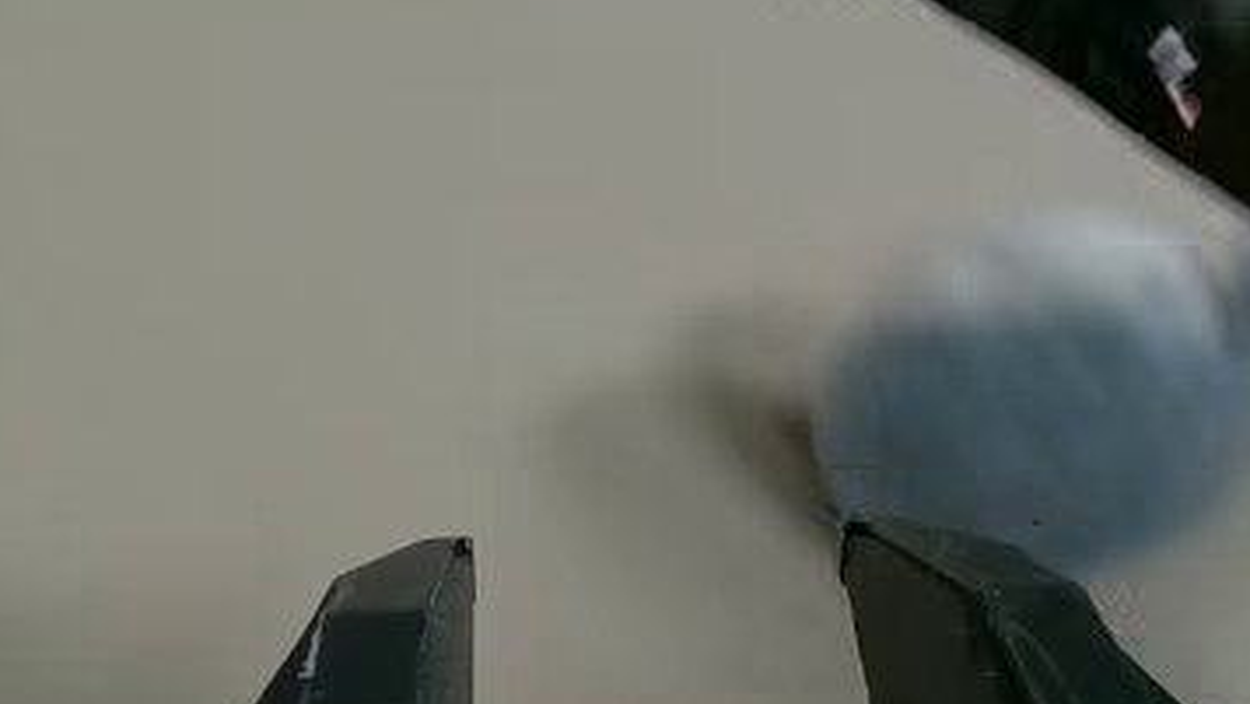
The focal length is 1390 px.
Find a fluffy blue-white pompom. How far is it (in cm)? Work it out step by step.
Position in the image: (1083, 376)
Edges: (954, 261), (1204, 511)
Size in pixels = √((1204 - 954)² + (511 - 261)²) = 354 px
Actual size ≈ 6.4 cm
Distance from the camera = focal length · actual size / size in pixels = 1390 · 6.4 / 354 = 25.1 cm
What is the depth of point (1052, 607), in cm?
8.2
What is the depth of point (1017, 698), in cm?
7.4
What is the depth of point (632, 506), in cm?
25.2
